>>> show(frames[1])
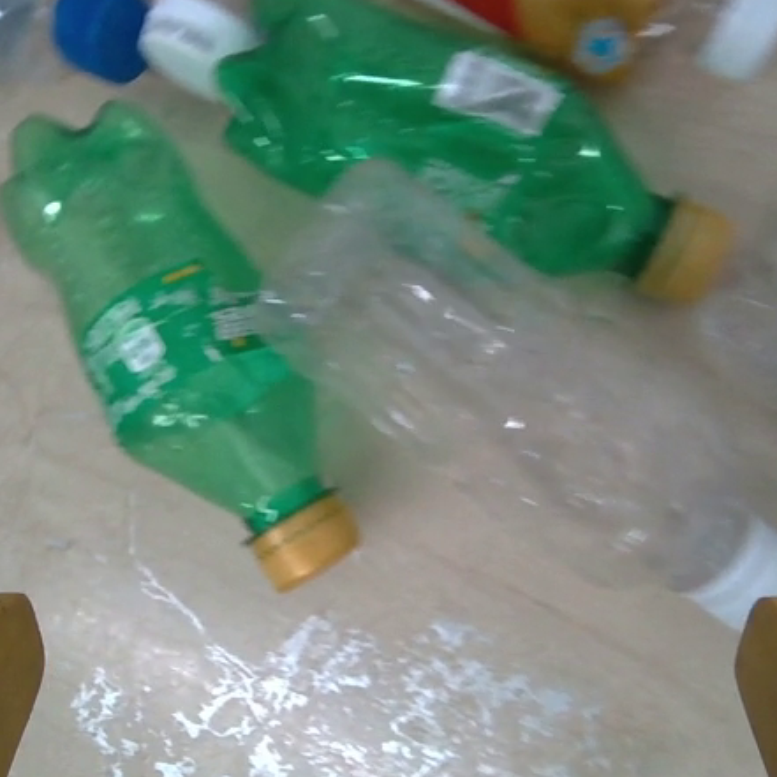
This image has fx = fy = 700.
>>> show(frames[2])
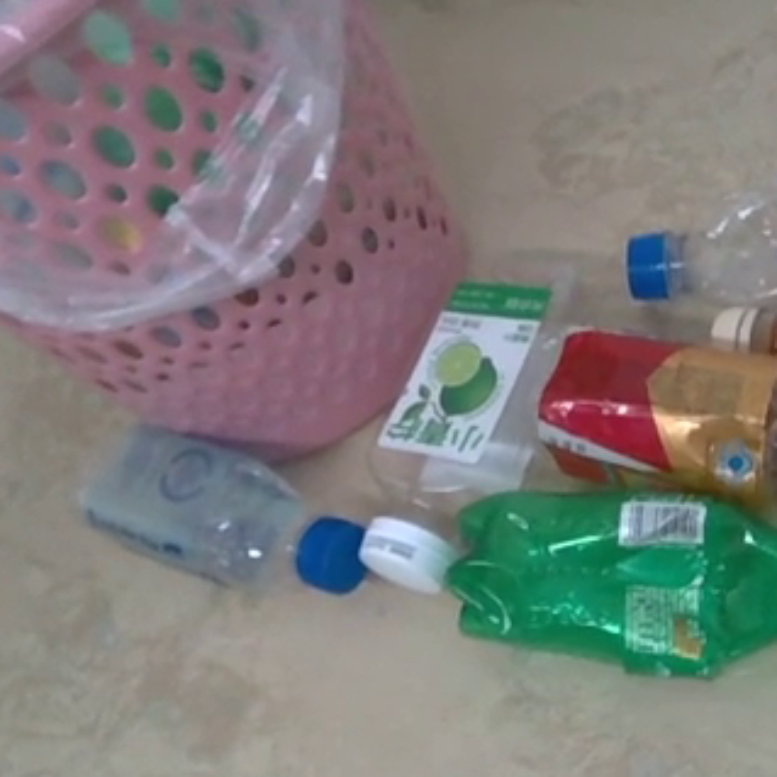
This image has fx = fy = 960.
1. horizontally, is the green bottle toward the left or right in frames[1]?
left
